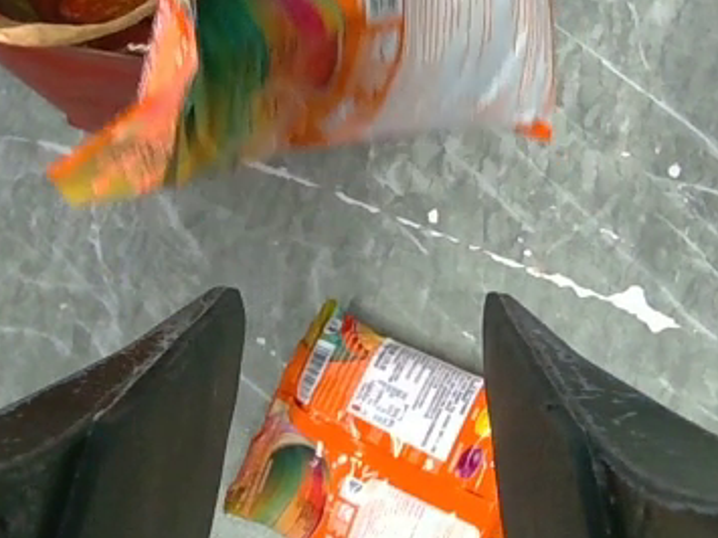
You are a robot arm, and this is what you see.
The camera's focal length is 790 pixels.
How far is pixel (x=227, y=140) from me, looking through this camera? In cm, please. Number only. 17.5
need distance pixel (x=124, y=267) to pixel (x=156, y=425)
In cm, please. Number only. 44.2
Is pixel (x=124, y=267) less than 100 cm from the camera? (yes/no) yes
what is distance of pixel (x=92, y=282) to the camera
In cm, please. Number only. 52.5
